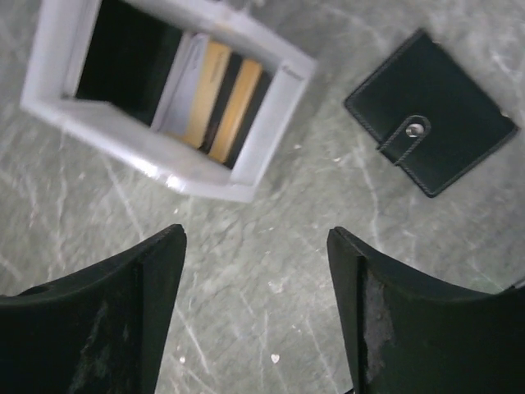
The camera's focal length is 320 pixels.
The width across the black card holder works out to 10.2 cm.
